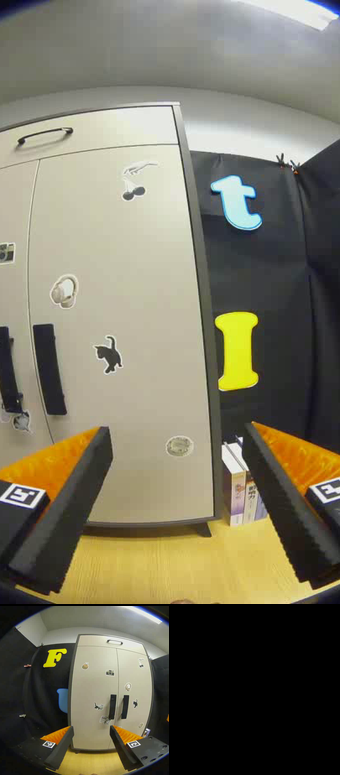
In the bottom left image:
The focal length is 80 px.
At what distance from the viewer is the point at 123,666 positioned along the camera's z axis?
37.0cm

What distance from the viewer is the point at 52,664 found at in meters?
0.765

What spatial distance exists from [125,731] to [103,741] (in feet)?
1.281

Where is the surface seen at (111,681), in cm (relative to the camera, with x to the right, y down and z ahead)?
(14.3, -5.2, 37.3)

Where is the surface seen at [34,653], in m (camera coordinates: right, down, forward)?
(-0.683, -0.551, 0.713)

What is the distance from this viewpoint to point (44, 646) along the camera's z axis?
0.775 metres

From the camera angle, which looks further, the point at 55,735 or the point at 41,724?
the point at 41,724

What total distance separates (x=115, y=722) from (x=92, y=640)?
60.0 centimetres

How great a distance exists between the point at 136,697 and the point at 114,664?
0.815 feet

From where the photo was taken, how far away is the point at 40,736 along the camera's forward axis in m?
0.742

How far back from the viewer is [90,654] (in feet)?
1.277

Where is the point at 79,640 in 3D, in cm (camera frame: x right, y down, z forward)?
(-4.3, -38.2, 40.3)

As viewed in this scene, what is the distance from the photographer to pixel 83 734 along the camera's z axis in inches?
14.86

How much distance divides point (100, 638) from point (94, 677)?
13.14 inches

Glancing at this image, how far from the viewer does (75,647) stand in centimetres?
40.1

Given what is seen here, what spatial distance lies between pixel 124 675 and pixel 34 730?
1.204 metres

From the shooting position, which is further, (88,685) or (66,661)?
(66,661)

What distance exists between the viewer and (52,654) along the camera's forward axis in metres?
0.771

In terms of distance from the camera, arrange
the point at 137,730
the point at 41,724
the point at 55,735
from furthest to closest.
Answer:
the point at 41,724
the point at 137,730
the point at 55,735

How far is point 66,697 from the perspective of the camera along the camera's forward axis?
2.491ft

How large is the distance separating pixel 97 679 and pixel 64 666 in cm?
53.3

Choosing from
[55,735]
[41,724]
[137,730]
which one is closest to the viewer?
[55,735]

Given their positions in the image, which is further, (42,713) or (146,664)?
(42,713)
